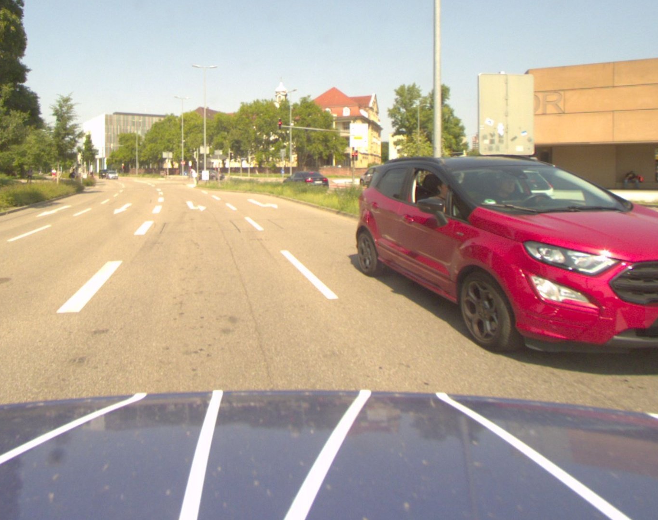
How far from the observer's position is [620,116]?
29.1 metres

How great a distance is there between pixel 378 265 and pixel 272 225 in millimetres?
6952

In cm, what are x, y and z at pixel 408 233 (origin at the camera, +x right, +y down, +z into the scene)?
(79, -32, 519)

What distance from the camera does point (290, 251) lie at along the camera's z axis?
28.8 ft

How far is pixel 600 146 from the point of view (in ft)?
107

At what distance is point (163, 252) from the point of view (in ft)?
28.4

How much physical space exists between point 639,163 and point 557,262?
34704 millimetres

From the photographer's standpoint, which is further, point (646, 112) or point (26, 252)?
point (646, 112)

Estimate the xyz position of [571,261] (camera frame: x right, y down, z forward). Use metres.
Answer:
(1.63, -0.04, 3.70)

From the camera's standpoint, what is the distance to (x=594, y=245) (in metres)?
4.00

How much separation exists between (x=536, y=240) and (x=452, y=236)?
2.14 feet

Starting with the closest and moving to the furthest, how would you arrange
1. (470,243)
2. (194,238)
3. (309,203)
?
(470,243)
(194,238)
(309,203)

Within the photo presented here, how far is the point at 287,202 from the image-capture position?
19.9m

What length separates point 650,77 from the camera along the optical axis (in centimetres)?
2837

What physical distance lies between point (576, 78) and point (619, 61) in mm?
2086

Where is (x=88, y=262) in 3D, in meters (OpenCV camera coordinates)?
(-4.49, 0.14, 7.51)

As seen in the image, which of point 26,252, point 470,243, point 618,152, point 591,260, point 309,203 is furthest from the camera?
point 618,152

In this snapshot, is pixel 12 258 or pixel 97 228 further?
pixel 97 228

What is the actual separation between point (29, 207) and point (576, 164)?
111ft

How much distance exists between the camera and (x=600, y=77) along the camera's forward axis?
28826mm

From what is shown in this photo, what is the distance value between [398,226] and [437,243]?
0.79 meters

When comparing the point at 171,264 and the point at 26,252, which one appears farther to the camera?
the point at 26,252

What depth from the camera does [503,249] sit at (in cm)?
395
